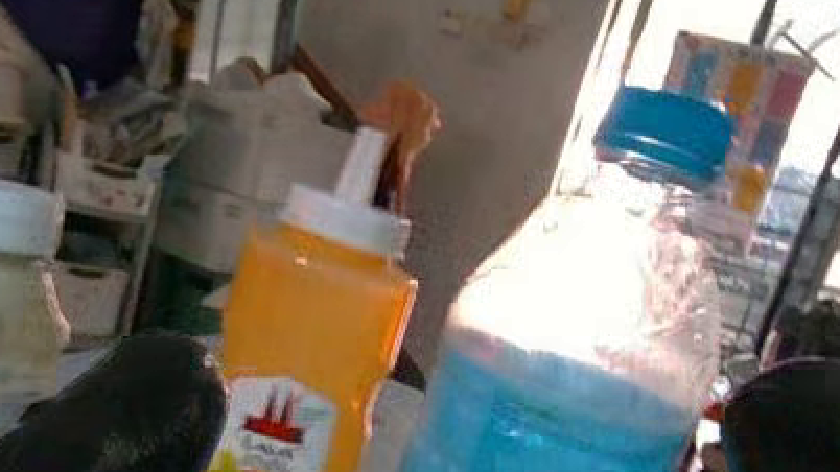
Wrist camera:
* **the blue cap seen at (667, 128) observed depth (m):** 0.18
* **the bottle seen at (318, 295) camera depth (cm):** 23
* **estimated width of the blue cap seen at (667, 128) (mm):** 15
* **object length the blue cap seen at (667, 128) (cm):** 3
